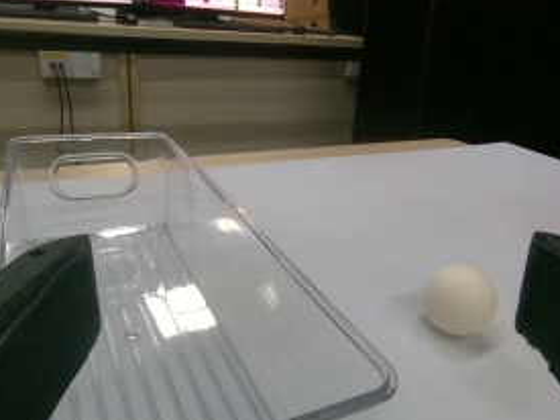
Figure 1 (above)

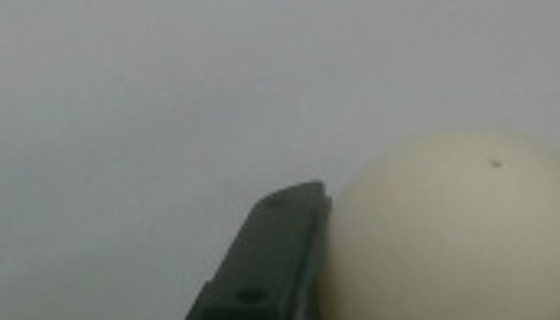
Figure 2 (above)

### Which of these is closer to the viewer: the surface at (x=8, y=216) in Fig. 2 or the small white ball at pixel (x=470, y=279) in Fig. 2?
the small white ball at pixel (x=470, y=279) in Fig. 2

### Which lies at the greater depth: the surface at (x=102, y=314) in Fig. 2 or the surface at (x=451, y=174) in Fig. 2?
the surface at (x=102, y=314) in Fig. 2

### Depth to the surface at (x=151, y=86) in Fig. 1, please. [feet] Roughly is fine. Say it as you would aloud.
five feet

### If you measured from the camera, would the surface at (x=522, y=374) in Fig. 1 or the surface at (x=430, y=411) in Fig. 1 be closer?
the surface at (x=430, y=411) in Fig. 1

